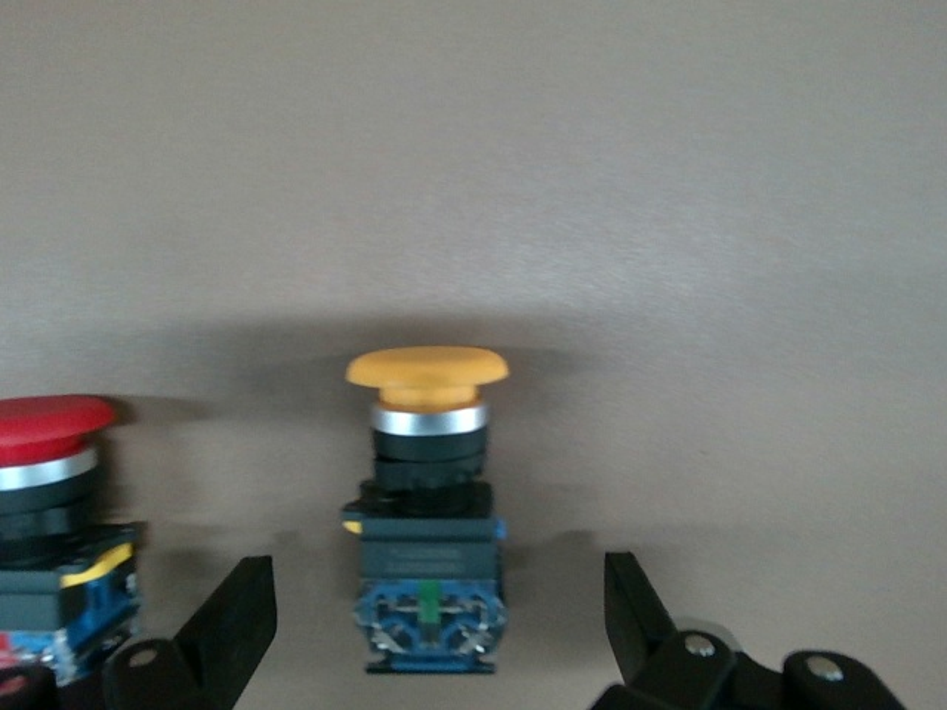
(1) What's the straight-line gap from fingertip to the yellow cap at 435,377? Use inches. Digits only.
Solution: 2.4
